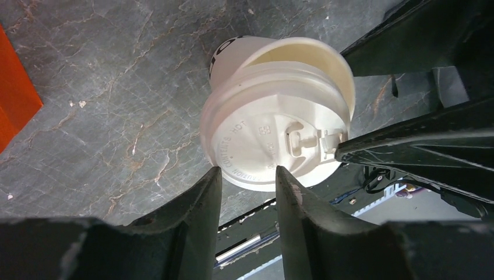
the white sip lid seen at (274, 125) depth from viewpoint: 13.3cm
the white sip lid seen at (274, 125)_width: 8.0cm
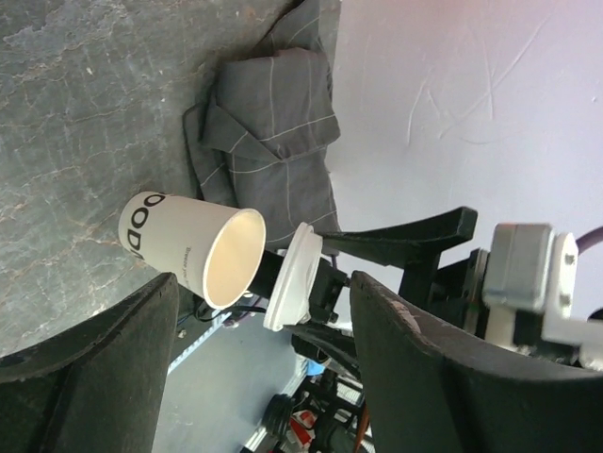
the white lid seen at (294, 276) depth from viewpoint: 28.0cm
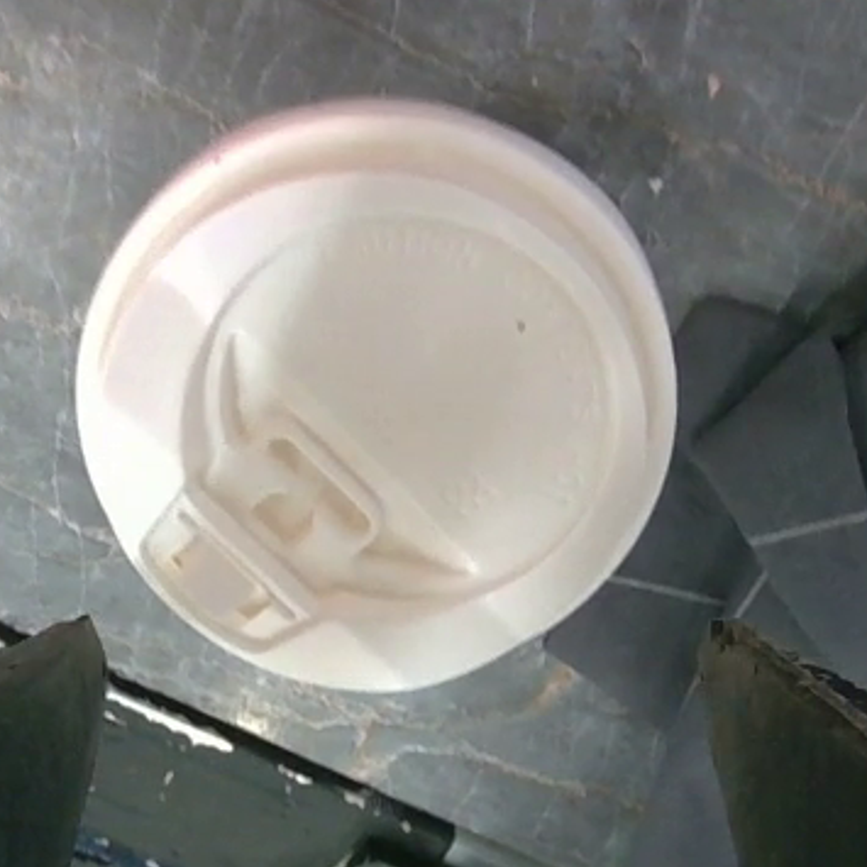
the upright lidded cup seen at (374, 384) depth from viewpoint: 14.4cm
